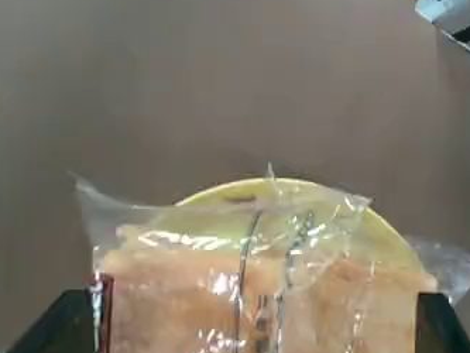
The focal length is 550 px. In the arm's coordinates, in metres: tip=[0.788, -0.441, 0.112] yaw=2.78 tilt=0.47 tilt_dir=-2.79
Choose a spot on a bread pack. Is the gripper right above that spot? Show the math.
Bread pack: at (256, 305)
Going straight down, the gripper lands at: (236, 289)
Offset right in the picture ~ 0.006 m
Offset up in the picture ~ -0.005 m
Picture right, in the arm's axes = (cos(yaw), sin(yaw)) = (cos(2.78), sin(2.78)) = (-0.935, 0.354)
Picture up, in the arm's axes = (-sin(yaw), cos(yaw)) = (-0.354, -0.935)
Move = offset right * picture right + offset up * picture up = 0.006 * (-0.935, 0.354) + (-0.005) * (-0.354, -0.935) = (-0.004, 0.007) m
New position = tip + move = (0.788, -0.441) + (-0.004, 0.007) = (0.784, -0.434) m
Distance to move = sqrt((-0.004)**2 + 0.007**2) = 0.008 m
Lined up (within 0.02 m)? 0.008 < 0.02, so yes
